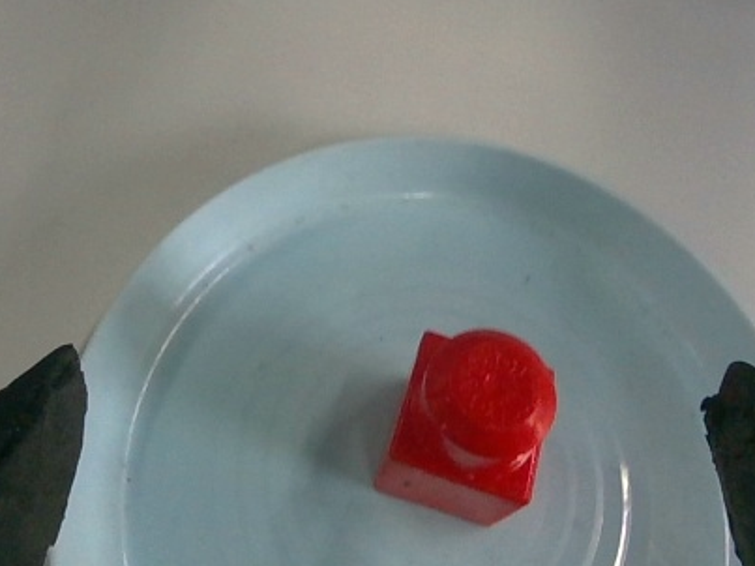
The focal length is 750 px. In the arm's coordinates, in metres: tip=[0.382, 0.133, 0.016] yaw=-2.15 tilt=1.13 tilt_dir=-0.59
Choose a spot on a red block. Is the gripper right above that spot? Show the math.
Red block: pixel (473, 420)
Where the gripper would land: (358, 534)
Offset right in the picture ~ 0.020 m
Offset up in the picture ~ 0.012 m
Picture right, in the arm's axes = (cos(yaw), sin(yaw)) = (cos(-2.15), sin(-2.15)) = (-0.547, -0.837)
Picture up, in the arm's axes = (-sin(yaw), cos(yaw)) = (0.837, -0.547)
Move = offset right * picture right + offset up * picture up = 0.020 * (-0.547, -0.837) + 0.012 * (0.837, -0.547) = (-0.001, -0.023) m
Goal = tip + move = (0.382, 0.133) + (-0.001, -0.023) = (0.381, 0.110) m
Distance to move = sqrt((-0.001)**2 + (-0.023)**2) = 0.023 m
Lined up (within 0.02 m)? 0.023 >= 0.02, so no
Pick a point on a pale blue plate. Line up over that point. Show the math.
Pale blue plate: pixel (263, 360)
Where the gripper would land: (358, 534)
Offset right in the picture ~ -0.027 m
Offset up in the picture ~ 0.045 m
Picture right, in the arm's axes = (cos(yaw), sin(yaw)) = (cos(-2.15), sin(-2.15)) = (-0.547, -0.837)
Picture up, in the arm's axes = (-sin(yaw), cos(yaw)) = (0.837, -0.547)
Move = offset right * picture right + offset up * picture up = -0.027 * (-0.547, -0.837) + 0.045 * (0.837, -0.547) = (0.052, -0.002) m
Goal = tip + move = (0.382, 0.133) + (0.052, -0.002) = (0.434, 0.131) m
Distance to move = sqrt(0.052**2 + (-0.002)**2) = 0.052 m
Lined up to begin with (within 0.02 m)? 0.052 >= 0.02, so no
